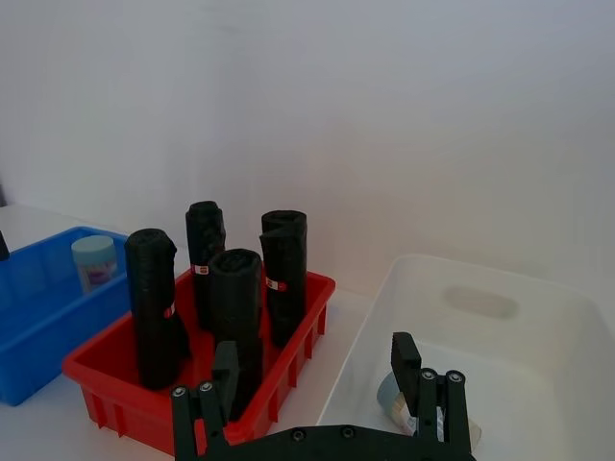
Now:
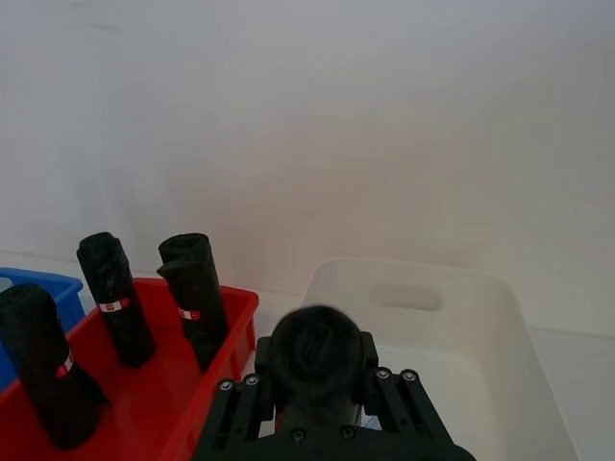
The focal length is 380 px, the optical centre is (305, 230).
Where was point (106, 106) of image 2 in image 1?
[217, 97]
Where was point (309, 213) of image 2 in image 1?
[389, 215]
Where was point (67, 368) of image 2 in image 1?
[172, 311]
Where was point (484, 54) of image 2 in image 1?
[588, 77]
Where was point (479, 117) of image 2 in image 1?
[574, 137]
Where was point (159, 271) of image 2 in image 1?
[261, 237]
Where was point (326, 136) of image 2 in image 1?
[418, 143]
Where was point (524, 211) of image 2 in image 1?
[609, 235]
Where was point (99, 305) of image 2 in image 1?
[194, 267]
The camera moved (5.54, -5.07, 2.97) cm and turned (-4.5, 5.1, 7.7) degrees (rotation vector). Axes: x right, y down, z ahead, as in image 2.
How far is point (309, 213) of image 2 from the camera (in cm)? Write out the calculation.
In image 1: (389, 215)
Lens distortion: small
Corrected for the turn = (389, 215) rotated by (4.5, -5.1, -7.7) degrees = (350, 177)
Disparity in x = 350 - 309 = 41 px
Pixels from centre = 350 - 305 = 45 px
Depth = (focal length × move right - pixels from centre × move ahead) / disparity = (380 × 5.54 - 45 × 2.97) / 41 = (2105.2 - 133.65) / 41 = 1971.55 / 41 = 48.1 cm
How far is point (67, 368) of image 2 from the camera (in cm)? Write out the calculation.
In image 1: (172, 311)
Lens distortion: small
Corrected for the turn = (172, 311) rotated by (4.5, -5.1, -7.7) degrees = (146, 302)
Disparity in x = 146 - 67 = 79 px
Pixels from centre = 146 - 305 = -159 px
Depth = (focal length × move right - pixels from centre × move ahead) / disparity = (380 × 5.54 - (-159) × 2.97) / 79 = (2105.2 - (-472.23)) / 79 = 2577.43 / 79 = 32.6 cm
